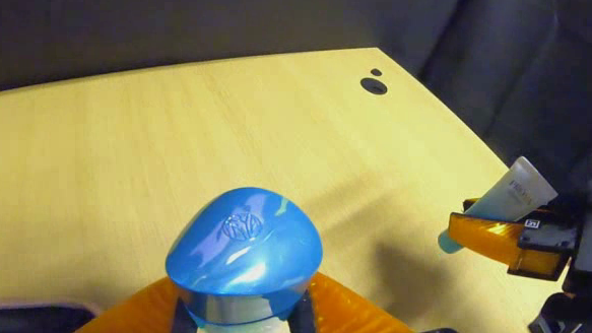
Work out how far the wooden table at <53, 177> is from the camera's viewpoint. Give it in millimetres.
343 mm
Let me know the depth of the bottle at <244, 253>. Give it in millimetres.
93 mm
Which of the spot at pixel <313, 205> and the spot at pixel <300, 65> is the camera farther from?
the spot at pixel <300, 65>
